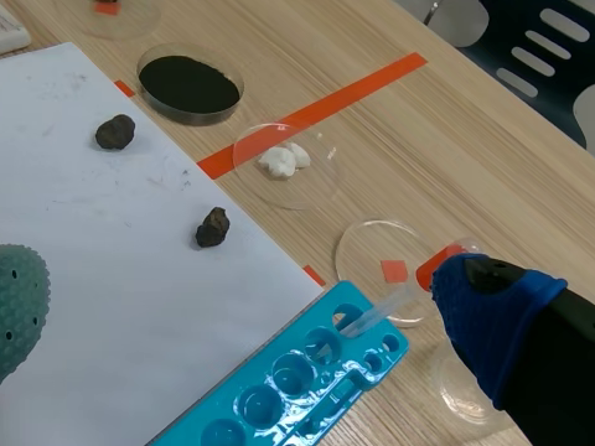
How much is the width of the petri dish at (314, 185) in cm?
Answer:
Best guess: 9.1 centimeters.
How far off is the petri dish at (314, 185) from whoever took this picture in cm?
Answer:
Maybe 39.7 centimeters.
